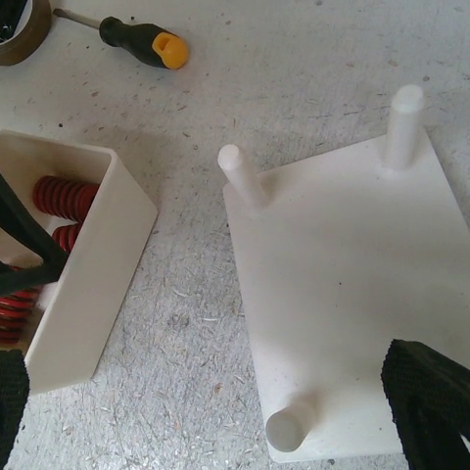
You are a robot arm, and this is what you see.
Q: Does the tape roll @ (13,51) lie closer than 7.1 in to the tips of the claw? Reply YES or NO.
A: NO
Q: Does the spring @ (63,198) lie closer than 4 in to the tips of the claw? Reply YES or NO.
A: NO
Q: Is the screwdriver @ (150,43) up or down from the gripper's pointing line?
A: up
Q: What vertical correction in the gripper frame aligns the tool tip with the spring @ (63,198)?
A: down: 1.0 in
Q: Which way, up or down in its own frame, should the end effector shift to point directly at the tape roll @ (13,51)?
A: up
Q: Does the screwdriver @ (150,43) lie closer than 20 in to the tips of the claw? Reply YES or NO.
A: YES
